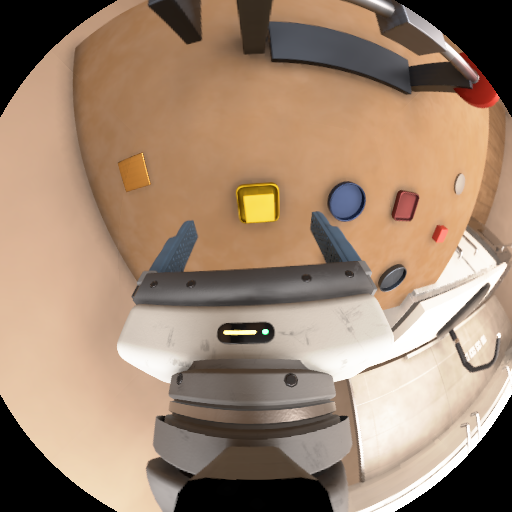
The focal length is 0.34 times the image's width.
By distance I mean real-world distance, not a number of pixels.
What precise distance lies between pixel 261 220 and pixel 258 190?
0.137ft

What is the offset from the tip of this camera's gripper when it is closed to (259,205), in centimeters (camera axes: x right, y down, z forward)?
(0.8, -3.6, 6.1)

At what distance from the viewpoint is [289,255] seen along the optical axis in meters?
0.32

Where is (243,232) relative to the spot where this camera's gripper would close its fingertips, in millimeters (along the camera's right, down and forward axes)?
(-17, -8, 124)

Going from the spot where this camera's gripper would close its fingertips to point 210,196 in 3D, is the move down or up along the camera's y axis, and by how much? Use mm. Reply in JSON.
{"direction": "up", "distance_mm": 58}

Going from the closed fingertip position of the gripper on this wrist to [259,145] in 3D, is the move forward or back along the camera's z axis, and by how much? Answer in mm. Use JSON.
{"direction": "forward", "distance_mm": 38}

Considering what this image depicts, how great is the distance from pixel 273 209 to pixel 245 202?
0.04 m

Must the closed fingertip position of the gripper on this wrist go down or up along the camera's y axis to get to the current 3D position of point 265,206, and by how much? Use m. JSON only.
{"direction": "up", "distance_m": 0.035}

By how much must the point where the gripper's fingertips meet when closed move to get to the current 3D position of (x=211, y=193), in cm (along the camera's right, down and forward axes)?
(-6.2, -6.2, 8.0)

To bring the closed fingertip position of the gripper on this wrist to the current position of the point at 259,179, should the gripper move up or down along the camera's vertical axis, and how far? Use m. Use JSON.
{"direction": "up", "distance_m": 0.077}

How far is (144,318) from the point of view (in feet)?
0.19

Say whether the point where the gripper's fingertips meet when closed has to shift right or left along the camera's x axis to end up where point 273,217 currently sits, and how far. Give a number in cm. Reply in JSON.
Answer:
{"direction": "right", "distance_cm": 2.7}

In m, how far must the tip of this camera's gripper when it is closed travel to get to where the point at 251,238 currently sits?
0.13

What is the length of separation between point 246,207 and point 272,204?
0.112ft

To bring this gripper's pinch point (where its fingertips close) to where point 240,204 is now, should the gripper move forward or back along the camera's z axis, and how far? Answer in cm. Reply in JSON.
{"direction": "forward", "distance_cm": 8.8}

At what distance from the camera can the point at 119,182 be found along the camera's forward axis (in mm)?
213

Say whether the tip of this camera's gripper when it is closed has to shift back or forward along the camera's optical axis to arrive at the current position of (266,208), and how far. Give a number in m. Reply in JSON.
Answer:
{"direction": "forward", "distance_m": 0.064}

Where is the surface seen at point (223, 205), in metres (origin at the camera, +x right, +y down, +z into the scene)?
(-0.049, -0.076, 0.254)

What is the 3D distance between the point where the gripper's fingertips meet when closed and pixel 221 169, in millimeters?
116

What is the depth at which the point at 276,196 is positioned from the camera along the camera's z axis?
0.24 m
